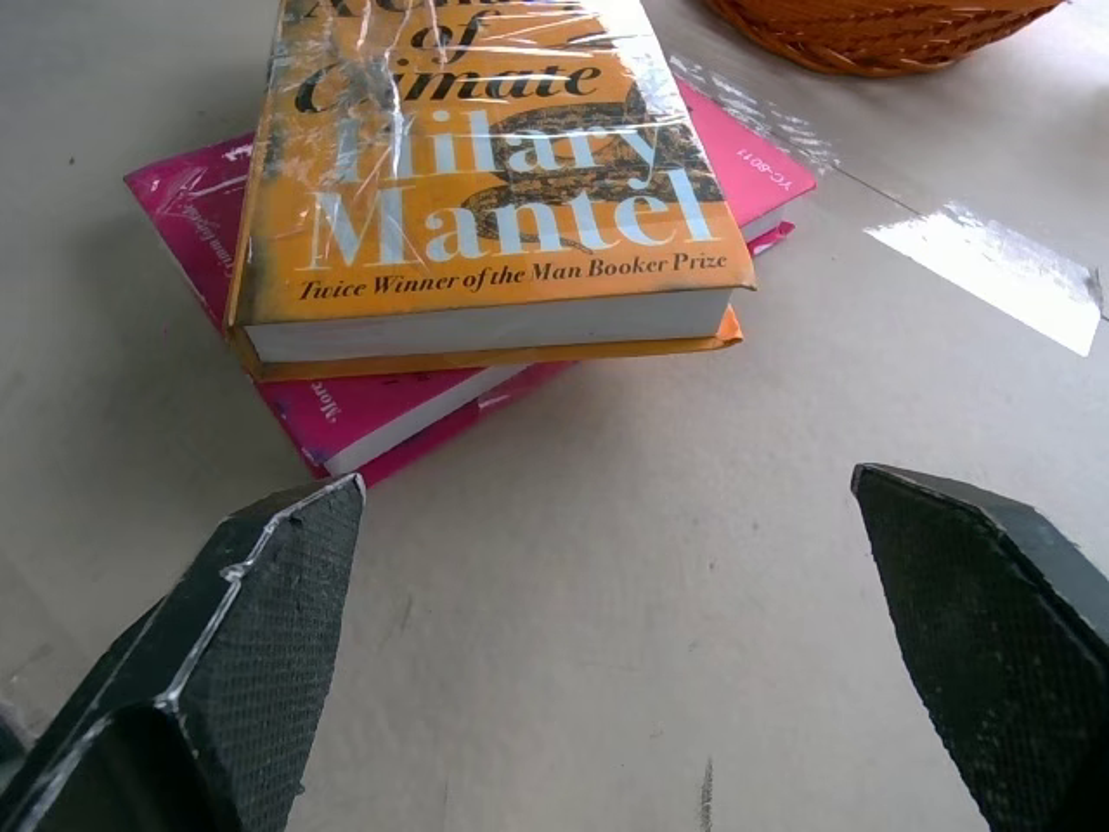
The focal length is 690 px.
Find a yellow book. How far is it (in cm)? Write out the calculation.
Position in the image: (482, 186)
Edges: (248, 188), (718, 188)
Size in the image = 718 − 248 = 470 px
True size ≈ 12.5 cm
Depth = focal length × true size ÷ size in the image = 690 × 12.5 ÷ 470 = 18.4 cm
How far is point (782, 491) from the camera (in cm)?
19.2
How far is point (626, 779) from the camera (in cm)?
14.9
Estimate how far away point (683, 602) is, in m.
0.171
